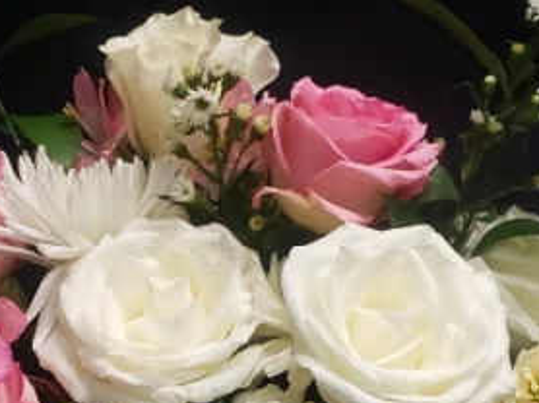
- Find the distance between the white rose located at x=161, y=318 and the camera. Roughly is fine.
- It's about 77cm away.
